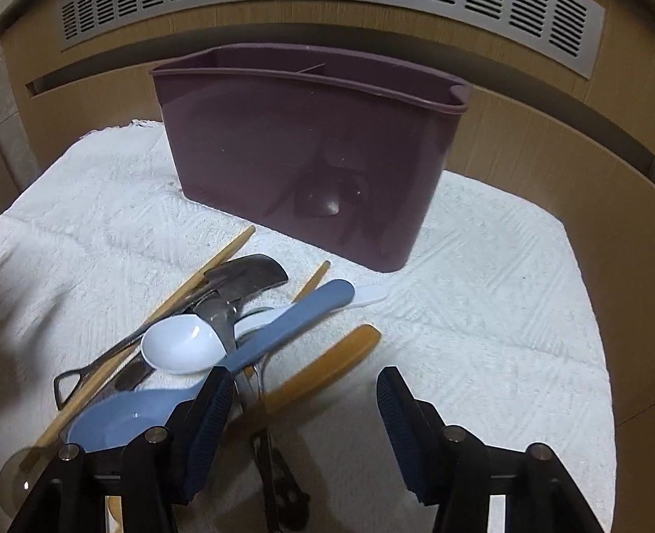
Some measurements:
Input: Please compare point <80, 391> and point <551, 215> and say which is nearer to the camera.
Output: point <80, 391>
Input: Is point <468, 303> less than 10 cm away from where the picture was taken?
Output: no
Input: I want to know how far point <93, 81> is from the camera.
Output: 26.6 cm
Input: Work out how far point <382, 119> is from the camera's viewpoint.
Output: 11.9 cm
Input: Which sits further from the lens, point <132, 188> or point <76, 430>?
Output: point <132, 188>
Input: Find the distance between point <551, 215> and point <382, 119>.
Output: 25.6 cm
